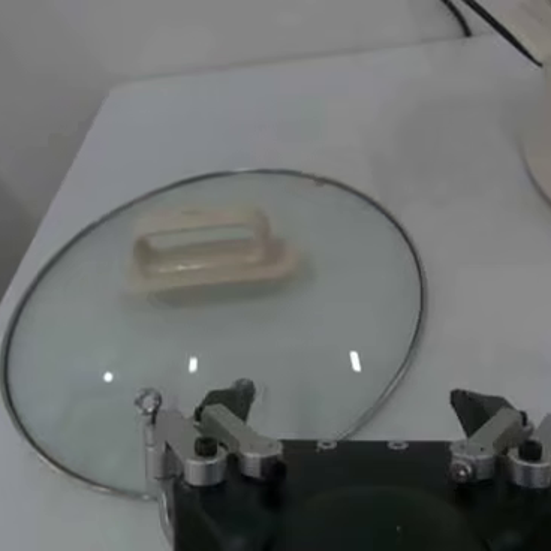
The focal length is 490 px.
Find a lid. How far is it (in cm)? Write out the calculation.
Position in the image: (246, 276)
Opposite edges: (2, 385), (420, 262)
Span in pixels = √((420 - 2)² + (385 - 262)²) = 436 px
Physical span ≈ 28.3 cm
Depth = focal length × physical span / span in pixels = 490 × 28.3 / 436 = 31.8 cm
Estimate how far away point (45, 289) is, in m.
0.361
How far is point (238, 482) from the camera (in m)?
0.143
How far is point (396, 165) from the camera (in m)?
0.437
